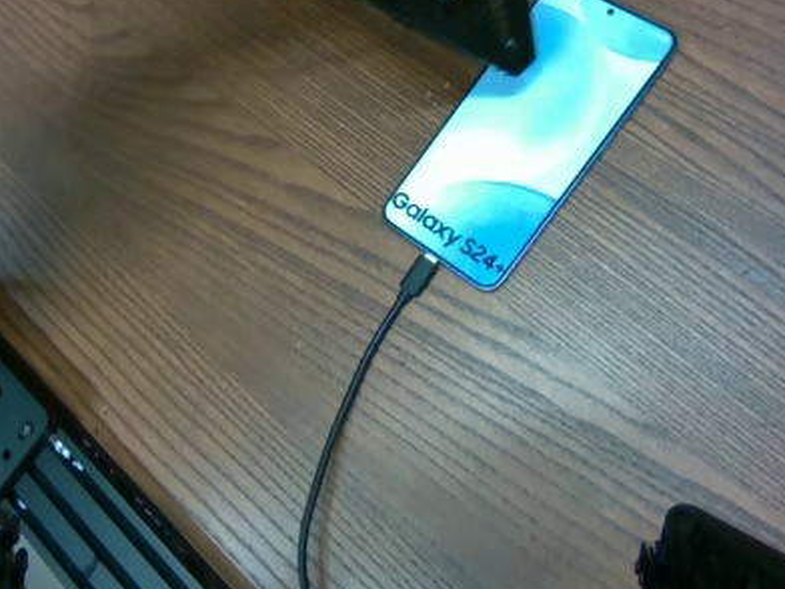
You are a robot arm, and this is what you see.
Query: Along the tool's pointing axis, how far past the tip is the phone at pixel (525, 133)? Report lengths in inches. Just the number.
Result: 10.5
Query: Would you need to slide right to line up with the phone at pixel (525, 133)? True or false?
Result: True
